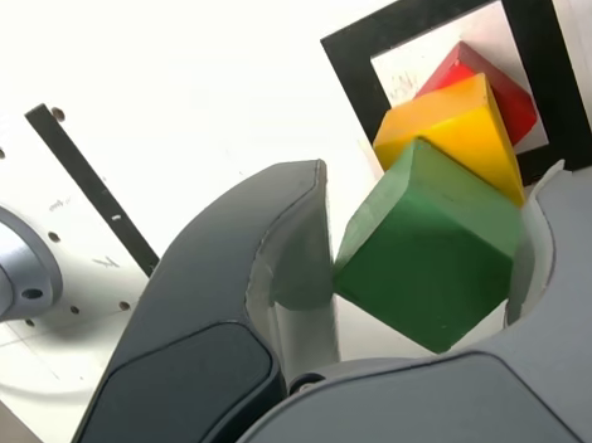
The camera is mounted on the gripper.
From where the picture was taken, the point at [449, 108] is about 156 mm away.
In this image, the depth of the point at [233, 248] is roughly 89 mm.
The camera sees the point at [176, 407] at a depth of 66 mm.
The estimated distance from the point at [18, 403] to the point at [22, 369] is 62 mm.
